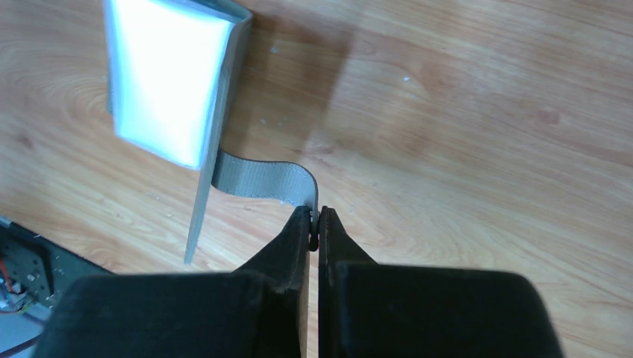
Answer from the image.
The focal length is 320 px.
sensor-to-surface at column 490, row 103 distance (meters): 0.144
distance from camera to the surface at column 354, row 132 (meters): 0.171
the surface at column 172, row 327 distance from the surface at column 477, row 233 (meters): 0.176
